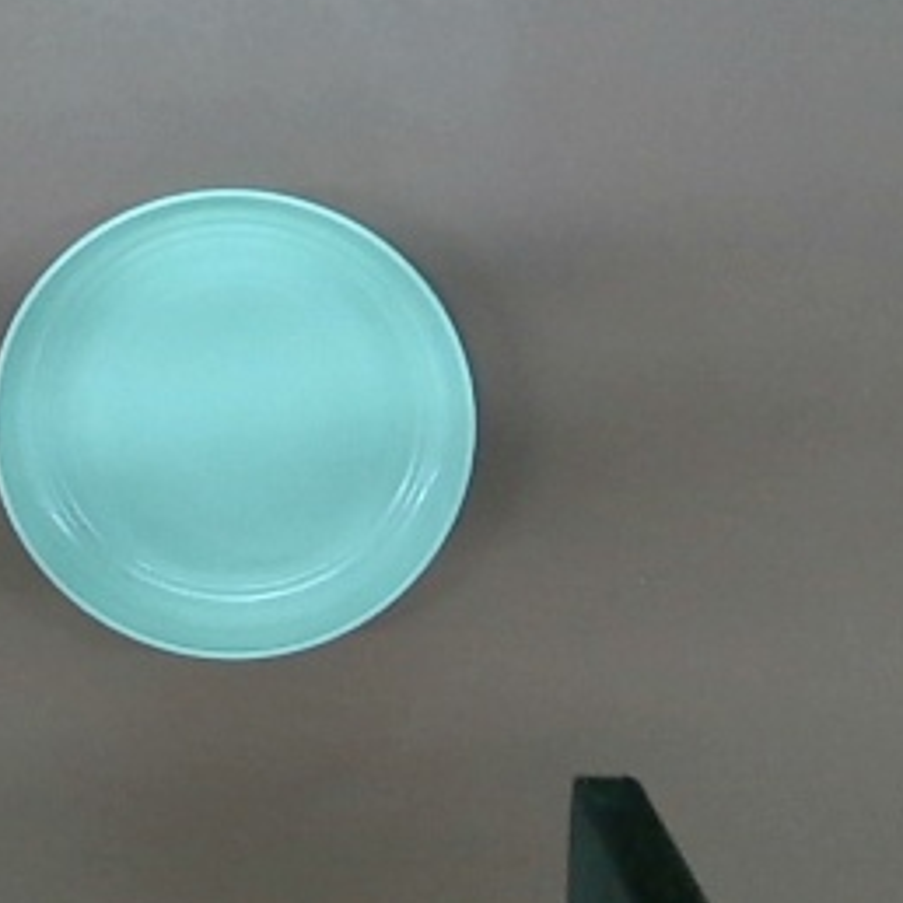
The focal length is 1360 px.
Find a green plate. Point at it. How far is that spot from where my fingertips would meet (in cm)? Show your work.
Where the fingertips would meet: pixel (174, 807), depth: about 16.4 cm
Green plate: pixel (229, 386), depth: about 57.0 cm
Ahead = object depth - fingertip depth = 57.0 - 16.4 = 40.6 cm
Right of the fingertips: about -0.2 cm
Down from the fingertips: about -2.4 cm
Total distance = sqrt(ahead^2 + right^2 + down^2) = sqrt(40.6^2 + (-0.2)^2 + (-2.4)^2) = 40.7 cm
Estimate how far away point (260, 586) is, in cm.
58.1
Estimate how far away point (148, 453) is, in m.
0.574
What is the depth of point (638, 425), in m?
0.579
